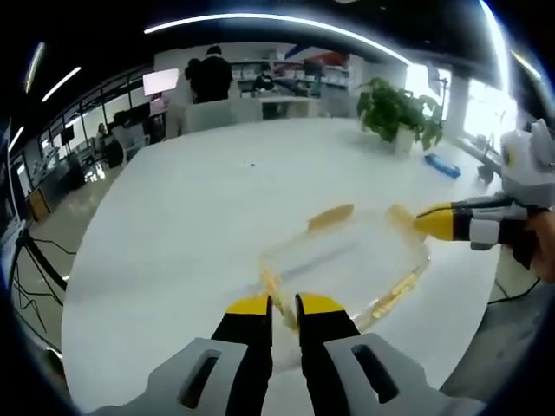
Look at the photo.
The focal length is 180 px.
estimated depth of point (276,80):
157 in
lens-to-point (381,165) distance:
19 in
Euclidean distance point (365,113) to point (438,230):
27 in
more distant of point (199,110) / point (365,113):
point (199,110)
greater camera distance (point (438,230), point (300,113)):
point (300,113)
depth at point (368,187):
15 in
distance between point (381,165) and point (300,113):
118 in
